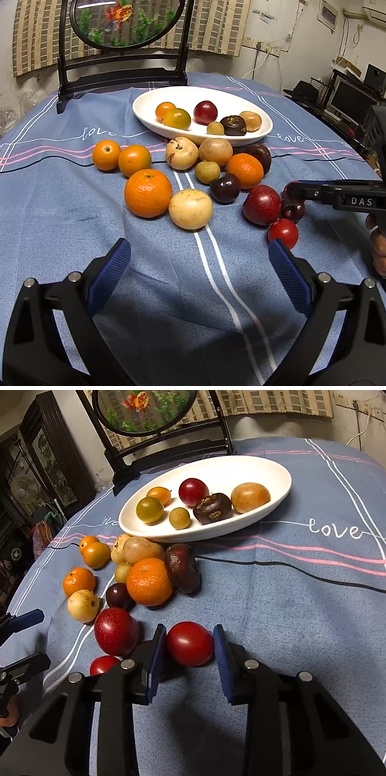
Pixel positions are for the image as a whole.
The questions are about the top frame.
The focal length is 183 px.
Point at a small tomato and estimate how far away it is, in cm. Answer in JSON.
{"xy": [283, 233], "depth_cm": 14.9}
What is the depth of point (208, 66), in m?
1.01
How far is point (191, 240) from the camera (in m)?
0.16
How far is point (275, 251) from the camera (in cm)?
10.3
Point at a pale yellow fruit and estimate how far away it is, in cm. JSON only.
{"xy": [190, 208], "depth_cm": 14.9}
